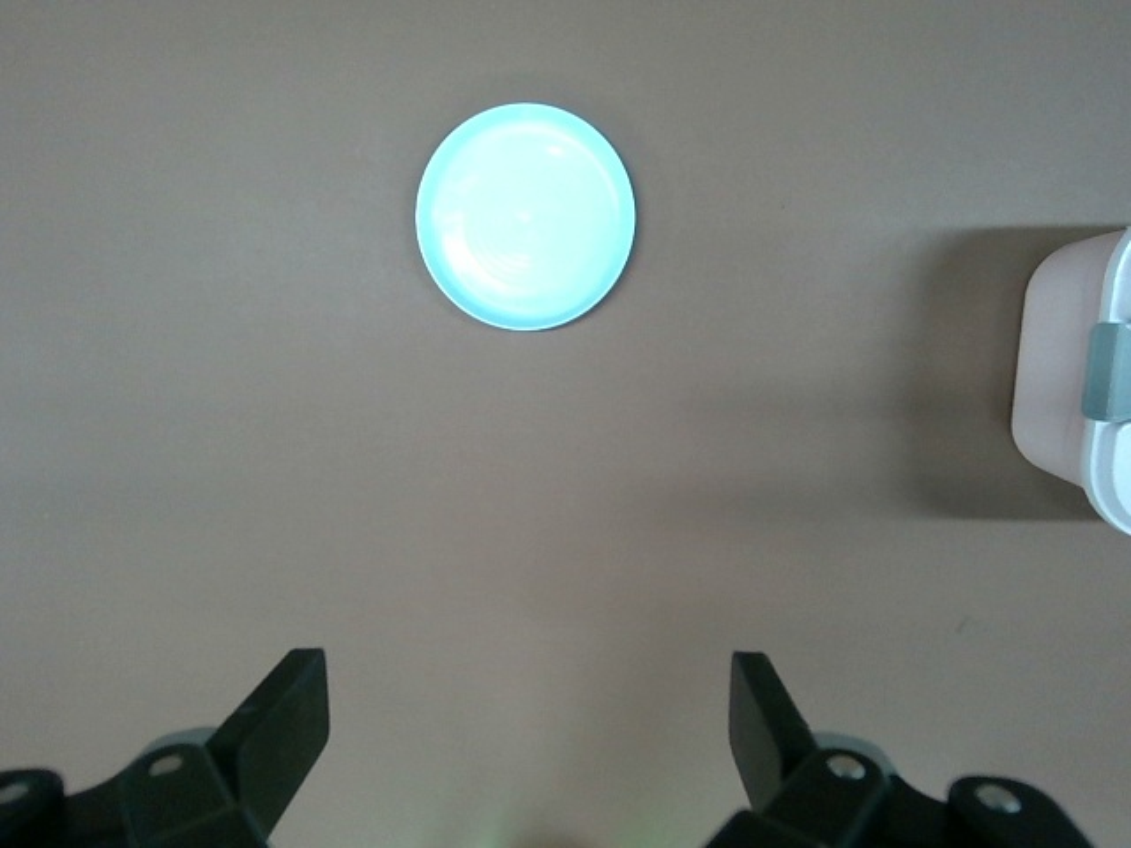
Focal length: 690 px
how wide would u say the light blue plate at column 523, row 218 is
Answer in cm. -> 18.7 centimeters
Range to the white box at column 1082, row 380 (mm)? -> 485 millimeters
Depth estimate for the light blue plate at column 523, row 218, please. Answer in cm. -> 58.9 centimeters
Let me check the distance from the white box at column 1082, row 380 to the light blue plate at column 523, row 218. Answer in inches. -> 17.5 inches
